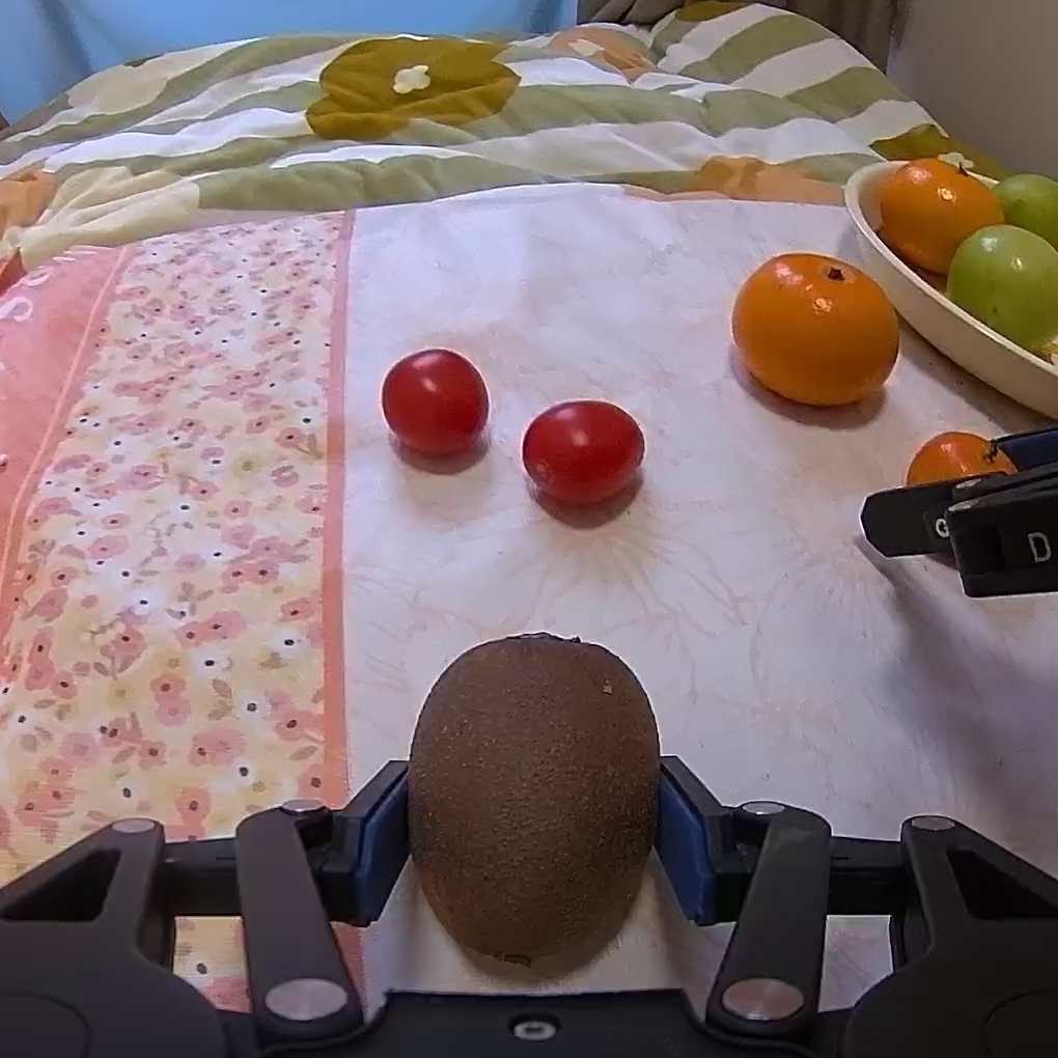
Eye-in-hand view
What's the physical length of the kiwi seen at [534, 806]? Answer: 6.1 cm
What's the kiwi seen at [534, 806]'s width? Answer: 4.3 cm
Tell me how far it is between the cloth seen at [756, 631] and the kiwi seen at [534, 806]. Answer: 9.7 cm
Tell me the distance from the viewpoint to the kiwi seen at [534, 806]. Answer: 12.4 cm
